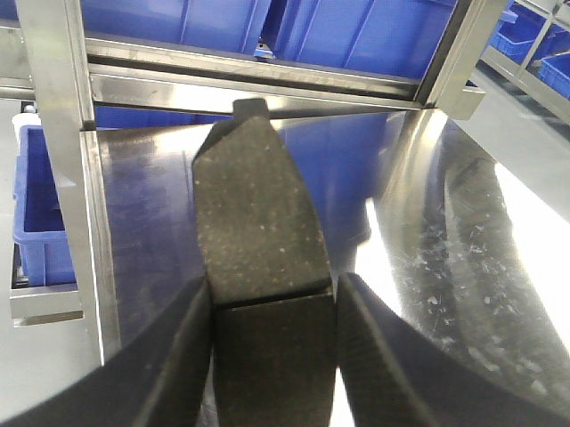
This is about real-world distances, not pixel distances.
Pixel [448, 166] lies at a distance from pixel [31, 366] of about 112 centimeters.
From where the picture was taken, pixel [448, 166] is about 67 centimeters away.
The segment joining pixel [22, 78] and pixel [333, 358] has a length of 59 centimeters.
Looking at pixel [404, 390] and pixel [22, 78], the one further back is pixel [22, 78].
